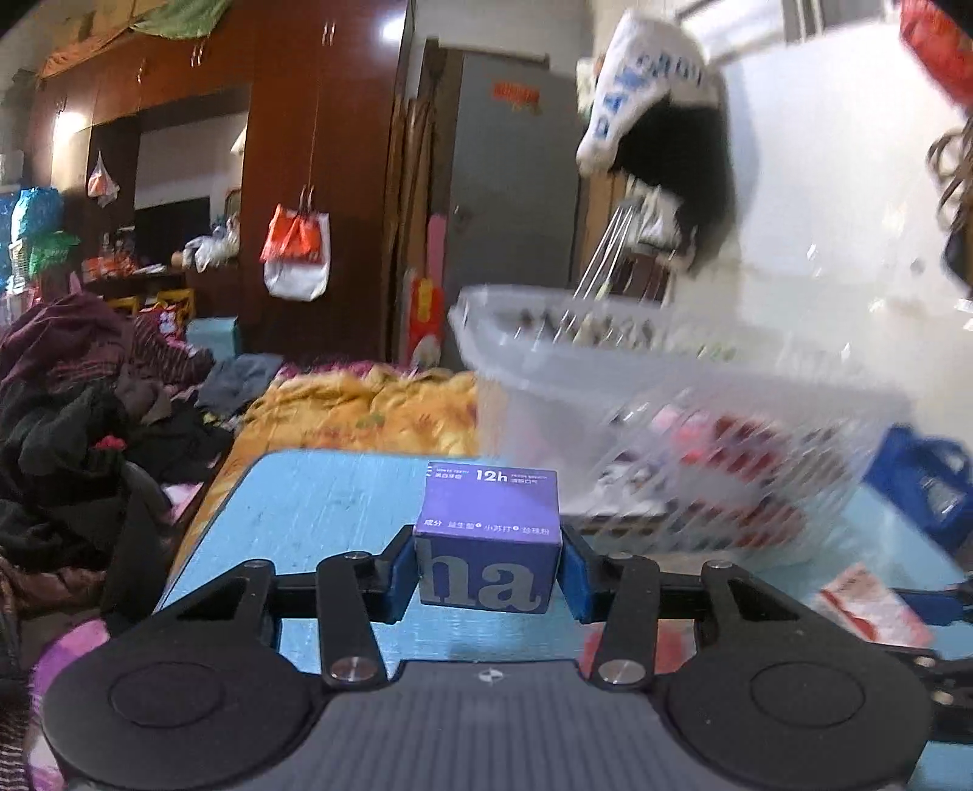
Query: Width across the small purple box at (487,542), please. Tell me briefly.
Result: Something like 0.042m.
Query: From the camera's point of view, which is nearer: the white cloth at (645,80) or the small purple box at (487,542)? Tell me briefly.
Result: Should be the small purple box.
